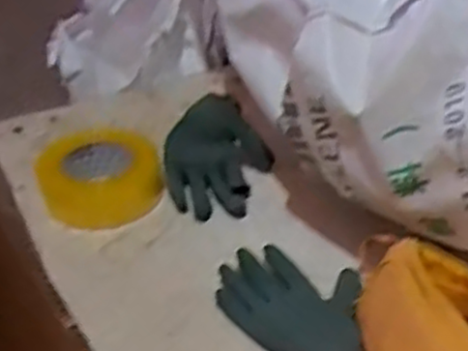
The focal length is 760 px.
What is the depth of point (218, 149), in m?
0.88
